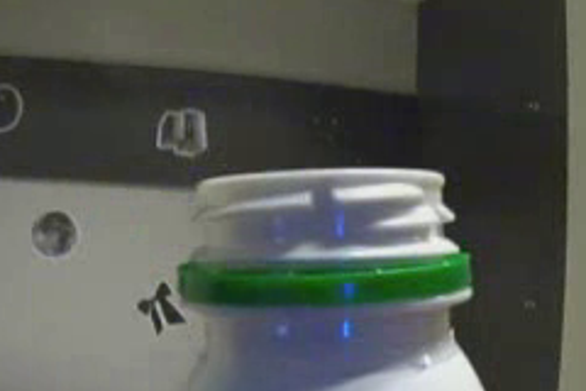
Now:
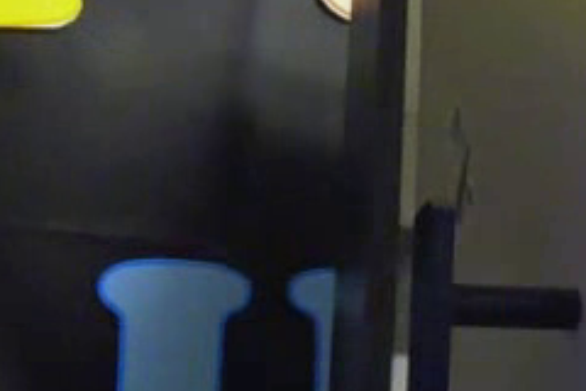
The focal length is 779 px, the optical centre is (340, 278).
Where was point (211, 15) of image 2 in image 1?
out of view
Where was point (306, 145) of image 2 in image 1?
out of view
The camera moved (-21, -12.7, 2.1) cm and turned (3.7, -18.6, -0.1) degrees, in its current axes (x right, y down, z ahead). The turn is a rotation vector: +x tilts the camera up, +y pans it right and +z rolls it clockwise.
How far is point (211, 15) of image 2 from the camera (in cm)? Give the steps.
Same point in image 1: out of view, so can't triangulate
Depth by eye ≈ 86.1 cm
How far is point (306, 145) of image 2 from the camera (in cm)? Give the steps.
Same point in image 1: out of view, so can't triangulate
Depth by eye ≈ 88.0 cm
